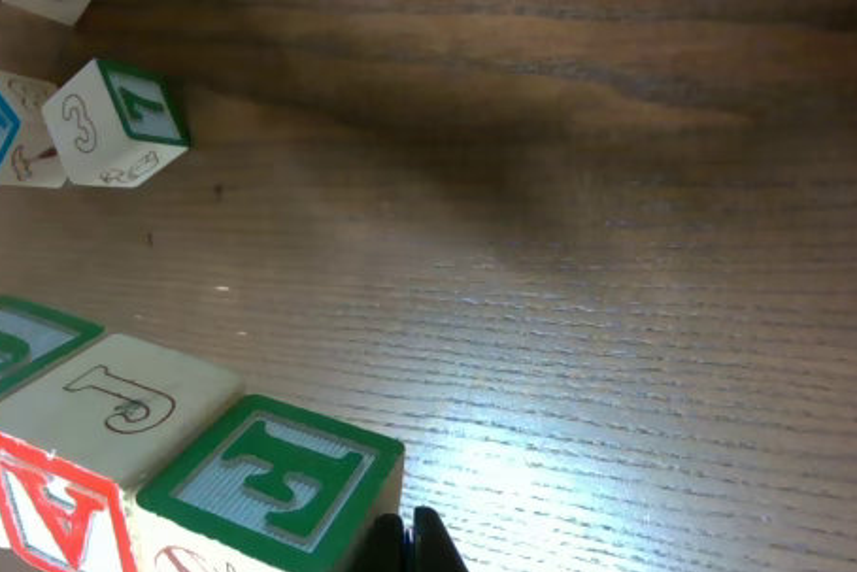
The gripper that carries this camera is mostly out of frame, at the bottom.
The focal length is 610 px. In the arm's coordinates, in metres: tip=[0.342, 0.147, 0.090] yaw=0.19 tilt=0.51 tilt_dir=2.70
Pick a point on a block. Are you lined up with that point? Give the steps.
Block: at (267, 499)
Where the gripper would land: (523, 413)
Gap right in the image ≈ -0.014 m
Gap up in the image ≈ 0.013 m (measured in the arm's xy plane; from this camera angle, the point appears below the landing spot)
Image right, in the arm's axes = (cos(yaw), sin(yaw)) = (cos(0.19), sin(0.19)) = (0.982, 0.189)
Image up, in the arm's axes = (-sin(yaw), cos(yaw)) = (-0.189, 0.982)
Move = gap right * image right + gap up * image up = -0.014 * (0.982, 0.189) + 0.013 * (-0.189, 0.982) = (-0.016, 0.010) m
New position = tip + move = (0.342, 0.147) + (-0.016, 0.010) = (0.326, 0.157) m
Length of the move = sqrt((-0.016)^2 + 0.010^2) = 0.019 m
Lined up (within 0.02 m)? 0.019 < 0.02, so yes
